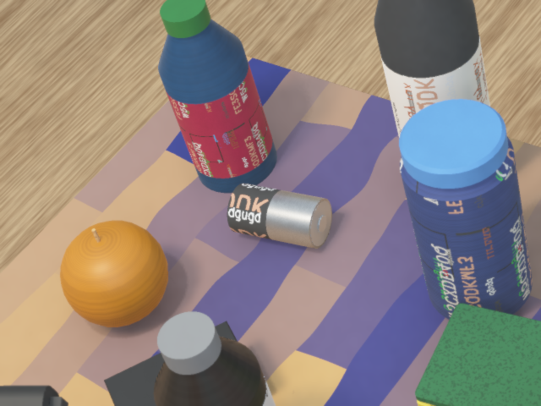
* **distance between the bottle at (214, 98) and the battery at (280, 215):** 9 centimeters
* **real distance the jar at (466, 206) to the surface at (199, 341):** 16 centimeters
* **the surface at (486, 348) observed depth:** 74 centimeters
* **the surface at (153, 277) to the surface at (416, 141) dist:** 20 centimeters
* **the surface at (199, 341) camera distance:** 66 centimeters
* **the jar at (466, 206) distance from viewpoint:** 72 centimeters
